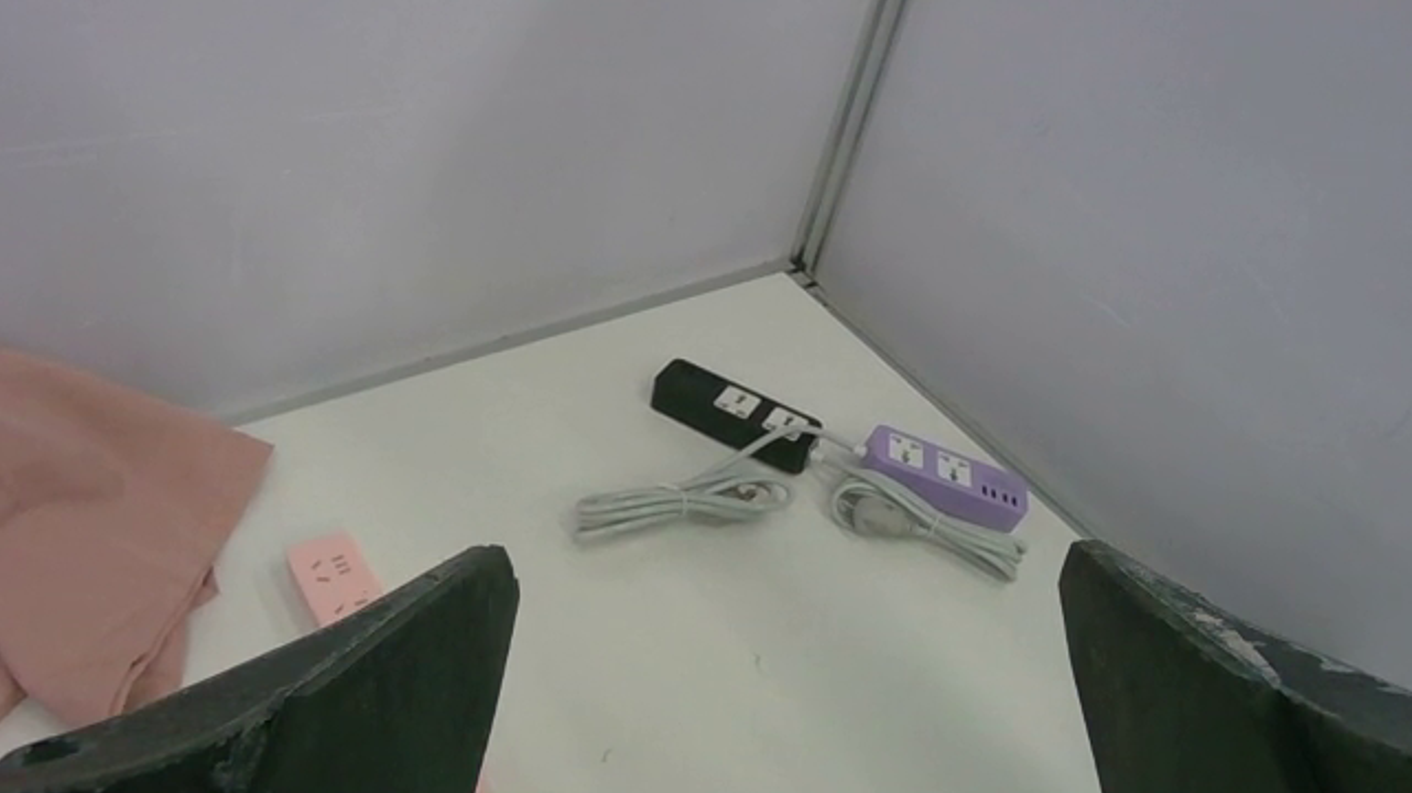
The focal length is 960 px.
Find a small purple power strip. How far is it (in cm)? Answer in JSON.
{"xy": [974, 490], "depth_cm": 86.7}
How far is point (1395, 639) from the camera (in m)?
0.82
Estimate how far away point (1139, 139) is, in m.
0.84
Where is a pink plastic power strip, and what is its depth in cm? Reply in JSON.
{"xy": [333, 576], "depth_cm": 64.8}
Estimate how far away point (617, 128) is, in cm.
85.3
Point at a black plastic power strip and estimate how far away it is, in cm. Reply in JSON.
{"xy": [703, 399], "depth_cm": 86.6}
